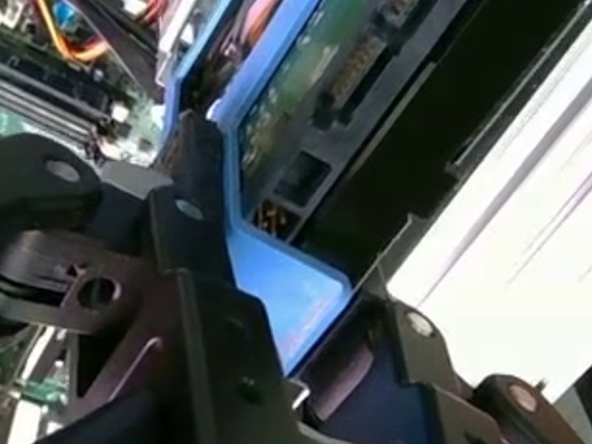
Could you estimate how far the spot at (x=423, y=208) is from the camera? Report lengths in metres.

Estimated at 0.143 metres.

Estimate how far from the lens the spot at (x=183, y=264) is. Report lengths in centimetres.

That's 10.3 centimetres.

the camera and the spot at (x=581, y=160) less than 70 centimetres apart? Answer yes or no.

yes

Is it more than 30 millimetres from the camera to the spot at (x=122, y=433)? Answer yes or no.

yes

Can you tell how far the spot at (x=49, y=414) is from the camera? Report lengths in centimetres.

Close to 46.9 centimetres.

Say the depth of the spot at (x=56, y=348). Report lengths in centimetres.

37.0 centimetres, roughly.

